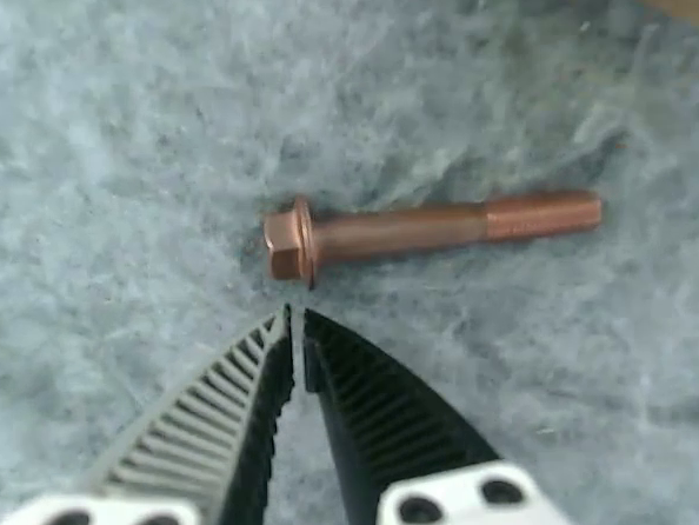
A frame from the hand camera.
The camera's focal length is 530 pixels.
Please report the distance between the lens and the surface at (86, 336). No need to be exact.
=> 5 inches
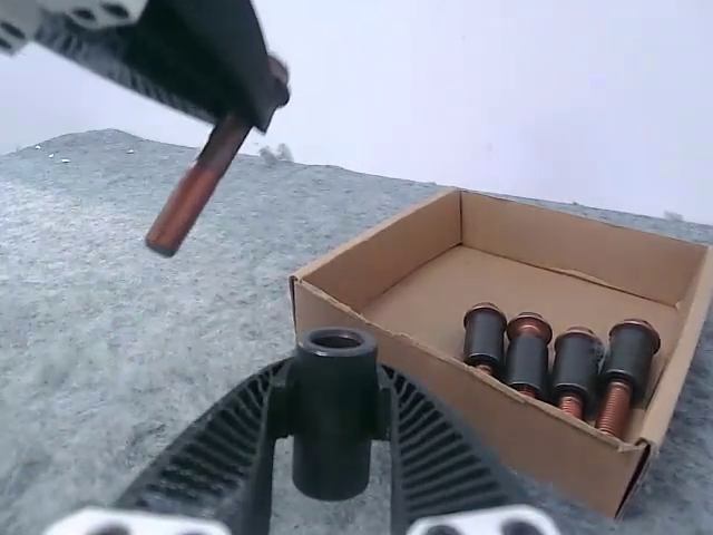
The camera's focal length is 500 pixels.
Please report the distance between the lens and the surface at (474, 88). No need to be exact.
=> 17 inches
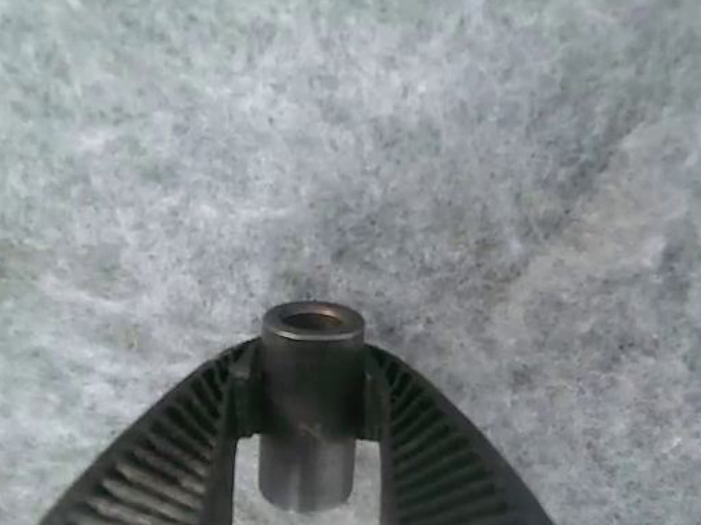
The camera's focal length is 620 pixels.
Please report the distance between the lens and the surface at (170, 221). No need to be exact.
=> 5 inches
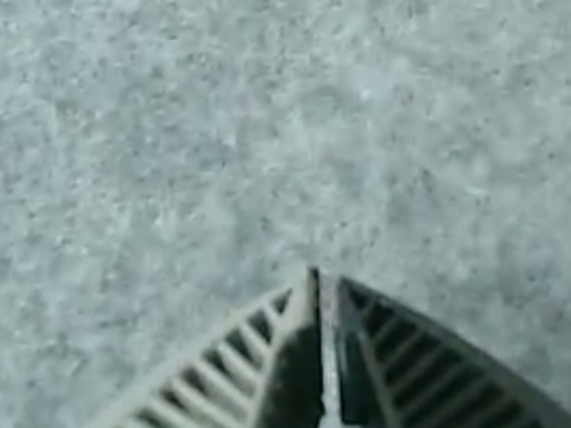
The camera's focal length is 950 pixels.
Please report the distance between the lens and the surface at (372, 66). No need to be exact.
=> 8 inches
